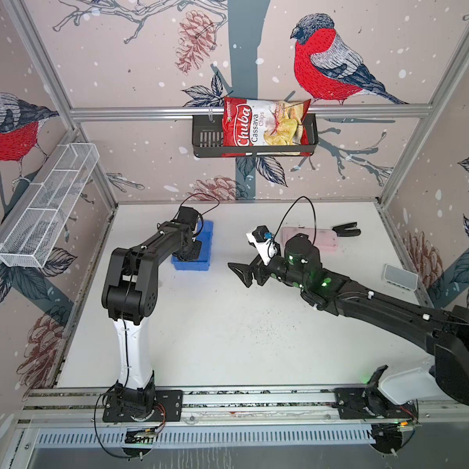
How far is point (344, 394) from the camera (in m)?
0.76
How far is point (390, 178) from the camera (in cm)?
119.0
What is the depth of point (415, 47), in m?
0.82
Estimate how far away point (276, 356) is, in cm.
83.6
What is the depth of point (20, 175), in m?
0.77
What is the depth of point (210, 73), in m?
0.88
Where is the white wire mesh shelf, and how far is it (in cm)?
(51, 198), 81.4 cm
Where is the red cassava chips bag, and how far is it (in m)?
(248, 121), 0.886 m
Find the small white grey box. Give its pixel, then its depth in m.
(396, 276), 0.982 m
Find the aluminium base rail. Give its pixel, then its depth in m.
(38, 406), 0.762 m
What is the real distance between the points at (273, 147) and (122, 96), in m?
0.52
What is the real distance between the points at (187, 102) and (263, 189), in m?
0.47
